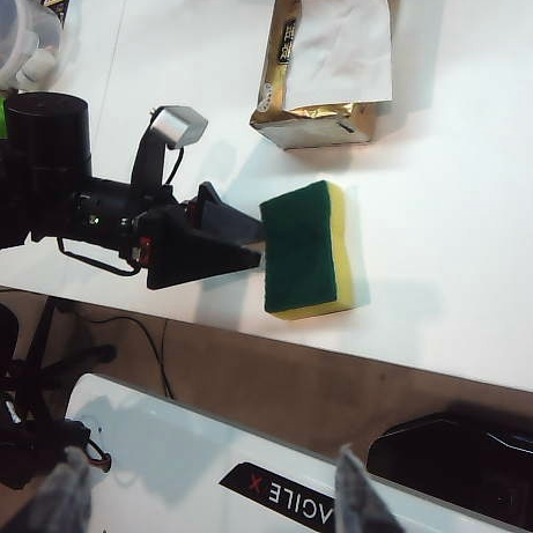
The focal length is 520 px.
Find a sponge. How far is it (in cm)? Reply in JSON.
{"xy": [308, 267], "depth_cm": 42.4}
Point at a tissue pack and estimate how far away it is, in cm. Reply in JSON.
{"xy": [331, 123], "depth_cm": 42.1}
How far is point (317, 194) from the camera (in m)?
0.434
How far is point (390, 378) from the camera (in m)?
1.208
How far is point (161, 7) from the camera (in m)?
0.706
